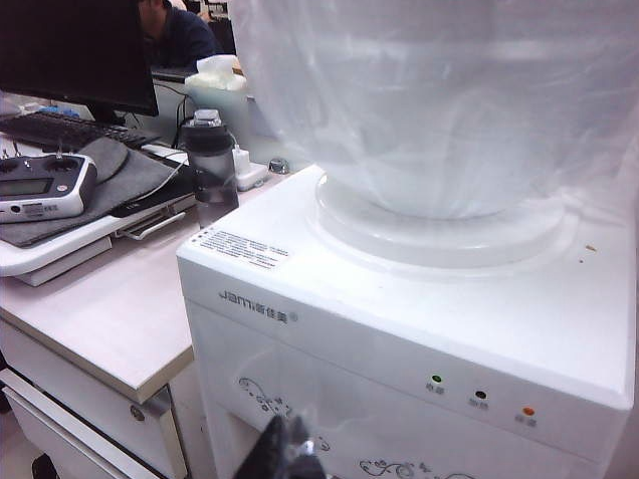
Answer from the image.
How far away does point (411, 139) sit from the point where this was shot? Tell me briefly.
Point (411, 139) lies at roughly 24.0 centimeters from the camera.

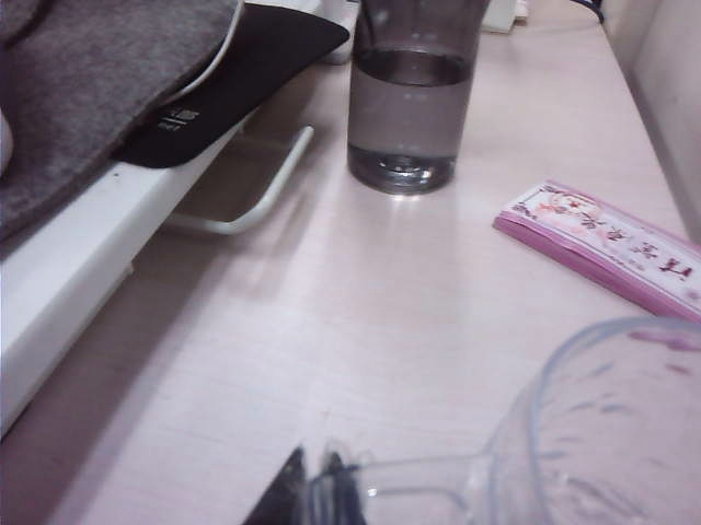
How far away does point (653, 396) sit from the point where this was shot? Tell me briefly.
Point (653, 396) lies at roughly 18.8 centimeters from the camera.

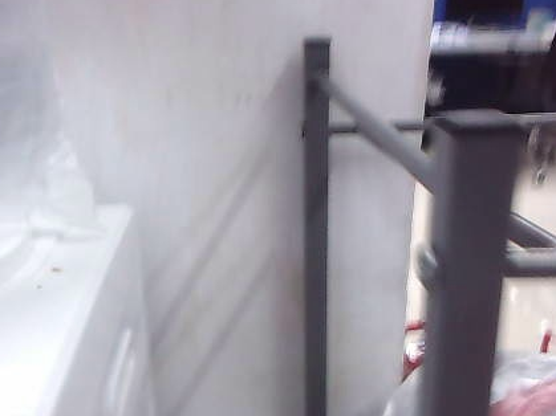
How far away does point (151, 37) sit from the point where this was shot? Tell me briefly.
Point (151, 37) lies at roughly 47.7 centimeters from the camera.

